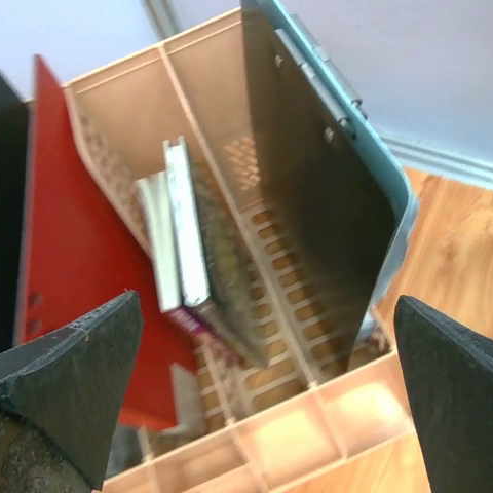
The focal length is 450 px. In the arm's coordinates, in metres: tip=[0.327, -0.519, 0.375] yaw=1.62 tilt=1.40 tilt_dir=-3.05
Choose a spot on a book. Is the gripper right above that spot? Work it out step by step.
Book: at (214, 259)
Where the gripper would land: (336, 429)
Gap right in the image ≈ -0.076 m
Gap up in the image ≈ 0.104 m
Image right, in the arm's axes = (cos(yaw), sin(yaw)) = (cos(1.62), sin(1.62)) = (-0.049, 0.999)
Image up, in the arm's axes = (-sin(yaw), cos(yaw)) = (-0.999, -0.049)
Move = gap right × image right + gap up × image up = -0.076 × (-0.049, 0.999) + 0.104 × (-0.999, -0.049) = (-0.100, -0.081) m
Goal = tip + move = (0.327, -0.519) + (-0.100, -0.081) = (0.227, -0.600) m
Length of the move = √((-0.100)² + (-0.081)²) = 0.129 m
Lined up (within 0.02 m)? 0.129 ≥ 0.02, so no
